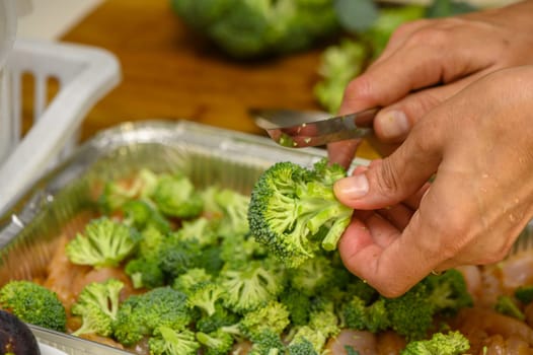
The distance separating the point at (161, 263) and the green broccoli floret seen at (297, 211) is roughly 0.119m.
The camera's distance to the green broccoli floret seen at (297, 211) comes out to 0.566m.
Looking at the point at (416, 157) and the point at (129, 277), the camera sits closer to the point at (416, 157).
